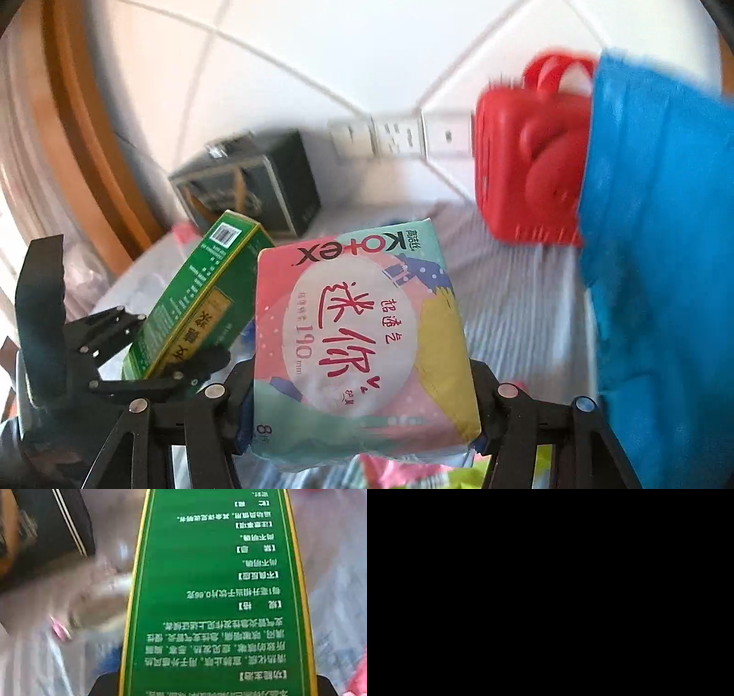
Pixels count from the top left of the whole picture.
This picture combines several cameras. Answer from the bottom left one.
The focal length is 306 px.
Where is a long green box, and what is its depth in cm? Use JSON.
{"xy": [219, 611], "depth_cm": 9.0}
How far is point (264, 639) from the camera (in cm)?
8.4
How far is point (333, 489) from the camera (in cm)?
47.5
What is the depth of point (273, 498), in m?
0.111
